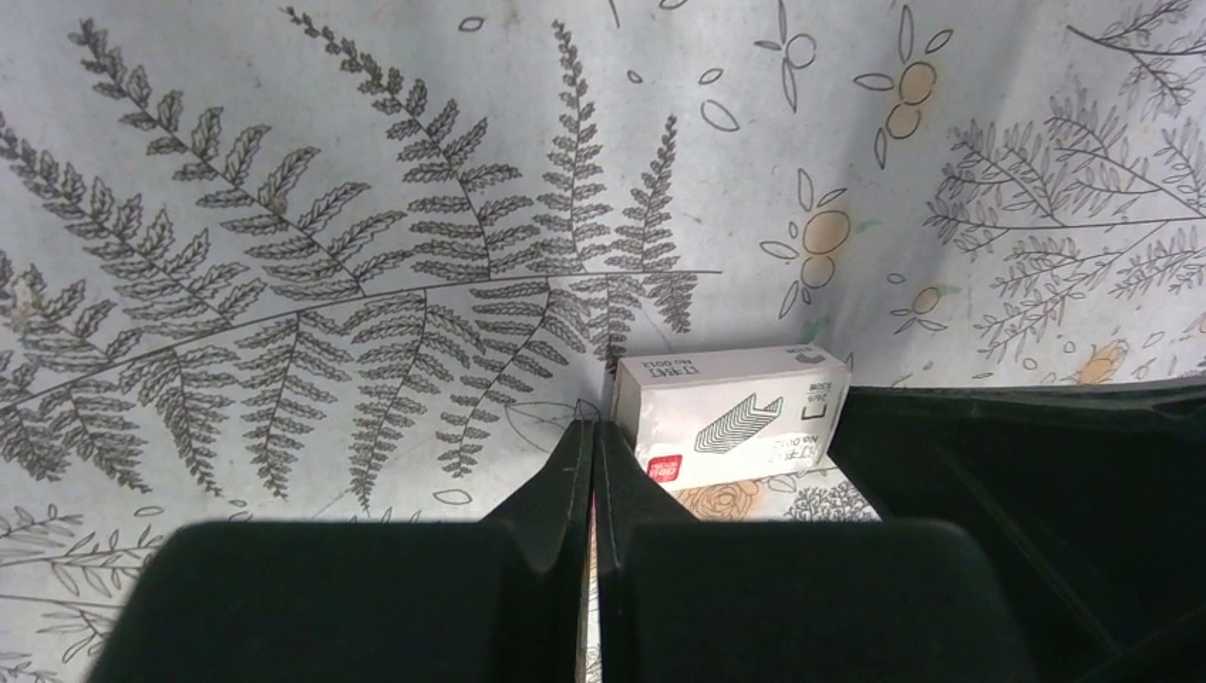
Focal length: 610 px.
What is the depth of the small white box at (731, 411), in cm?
15.6
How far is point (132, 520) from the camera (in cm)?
12.7
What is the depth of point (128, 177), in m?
0.099
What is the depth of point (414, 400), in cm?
13.4
